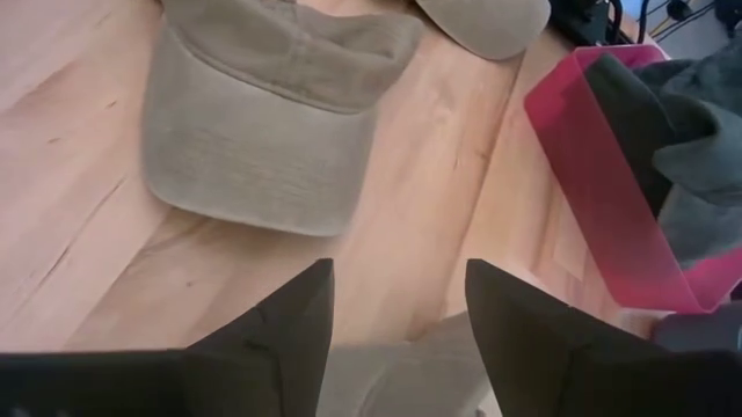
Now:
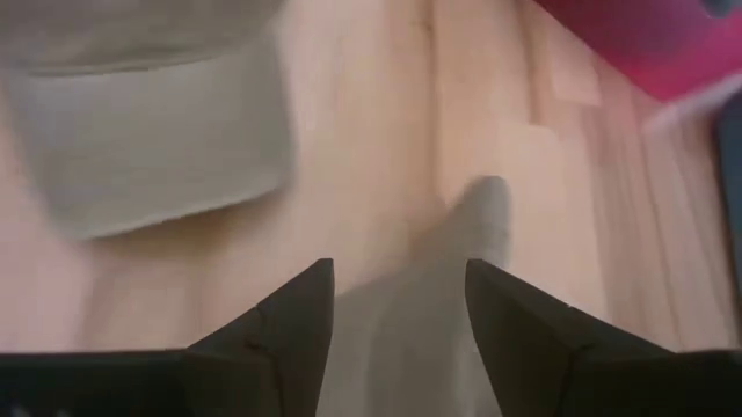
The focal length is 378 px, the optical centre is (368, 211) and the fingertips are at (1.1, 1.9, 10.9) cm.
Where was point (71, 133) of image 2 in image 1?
[211, 120]
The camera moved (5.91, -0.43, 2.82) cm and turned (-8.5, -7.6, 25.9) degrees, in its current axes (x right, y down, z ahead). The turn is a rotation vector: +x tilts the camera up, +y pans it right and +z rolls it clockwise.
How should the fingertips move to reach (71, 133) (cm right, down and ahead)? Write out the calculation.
Same point in image 1: (211, 120)
Lens distortion: small
Without the rotation = (211, 120) rotated by (8.5, 7.6, -25.9) degrees = (226, 133)
Parallax in x = 226 - 71 = 155 px
Pixels from centre = 226 - 368 = -142 px
Depth = (focal length * move right - pixels from centre * move ahead) / parallax = (378 * 5.91 - (-142) * 2.82) / 155 = (2233.98 - (-400.44)) / 155 = 2634.42 / 155 = 17.0 cm
Right of the camera = (x - centre x) * depth / focal length = (71 - 368) * 17.0 / 378 = -13.4 cm
Down from the camera = (y - centre y) * depth / focal length = (133 - 211) * 17.0 / 378 = -3.5 cm
From the fingertips = (right, down, depth) - fingertips = (-13.4, -3.5, 17.0) - (1.1, 1.9, 10.9) = (-14.5, -5.4, 6.1) cm
Between the fingers? no
